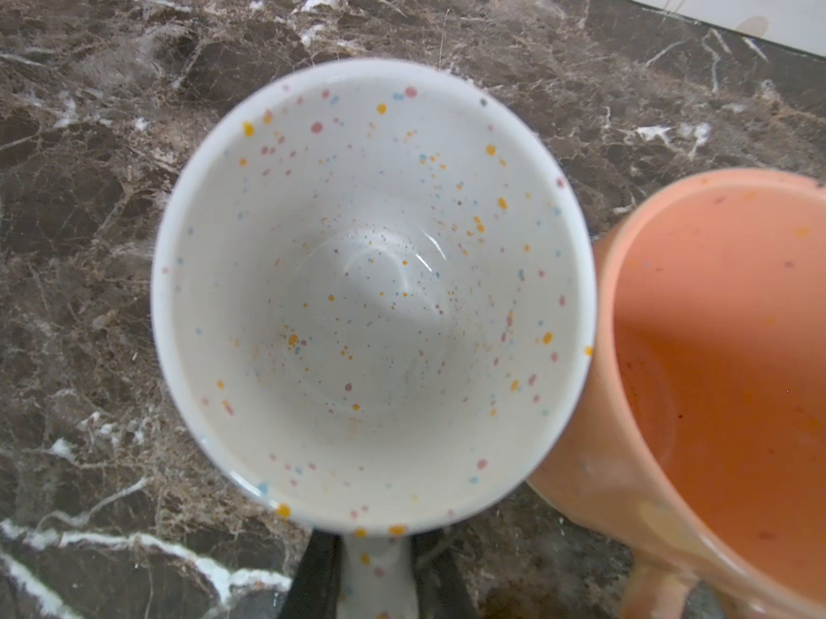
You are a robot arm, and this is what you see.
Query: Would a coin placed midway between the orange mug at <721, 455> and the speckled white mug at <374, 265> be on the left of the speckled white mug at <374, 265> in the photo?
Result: No.
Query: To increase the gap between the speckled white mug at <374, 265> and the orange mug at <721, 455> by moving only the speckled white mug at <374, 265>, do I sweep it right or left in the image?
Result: Left.
